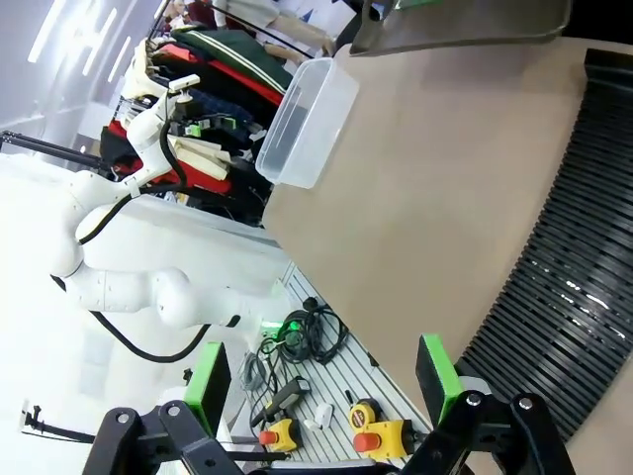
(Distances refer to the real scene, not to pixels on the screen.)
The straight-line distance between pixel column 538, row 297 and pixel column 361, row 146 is 50.0 cm.
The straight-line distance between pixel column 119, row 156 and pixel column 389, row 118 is 167.8 cm.
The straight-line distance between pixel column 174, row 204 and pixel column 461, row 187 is 205.5 cm.
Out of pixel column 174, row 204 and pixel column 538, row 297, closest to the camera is pixel column 538, row 297.
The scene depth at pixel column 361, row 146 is 73.7 cm.
